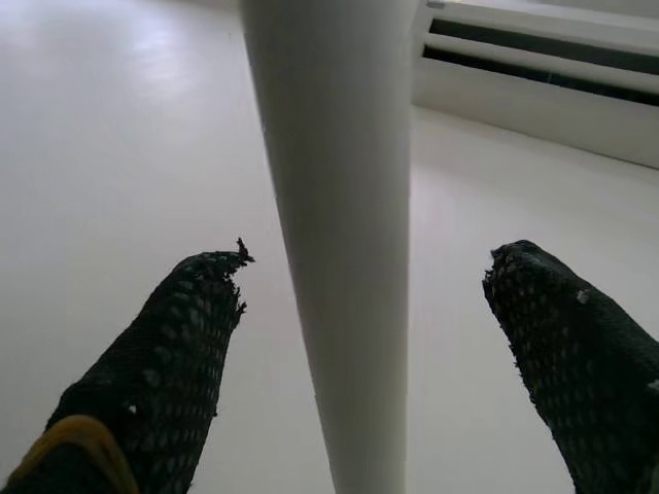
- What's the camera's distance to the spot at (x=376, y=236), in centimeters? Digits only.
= 7.3
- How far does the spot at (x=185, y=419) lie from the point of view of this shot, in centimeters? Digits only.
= 6.8
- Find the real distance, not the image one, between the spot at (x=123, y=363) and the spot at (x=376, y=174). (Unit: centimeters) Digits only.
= 4.9
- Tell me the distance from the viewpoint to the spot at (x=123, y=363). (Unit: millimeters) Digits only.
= 64
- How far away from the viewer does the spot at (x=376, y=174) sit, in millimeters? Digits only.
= 67
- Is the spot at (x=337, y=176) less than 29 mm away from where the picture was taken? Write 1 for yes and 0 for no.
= 0
